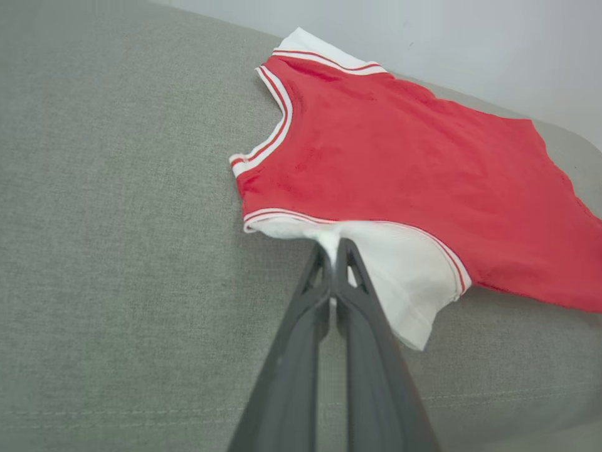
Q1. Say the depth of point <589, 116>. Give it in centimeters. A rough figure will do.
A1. 72

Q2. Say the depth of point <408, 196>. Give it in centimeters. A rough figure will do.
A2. 27

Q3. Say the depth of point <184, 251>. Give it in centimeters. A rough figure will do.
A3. 21

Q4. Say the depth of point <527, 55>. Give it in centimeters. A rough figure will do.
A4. 60

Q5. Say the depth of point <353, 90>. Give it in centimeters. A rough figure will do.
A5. 35

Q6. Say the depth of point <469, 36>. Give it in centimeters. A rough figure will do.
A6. 58

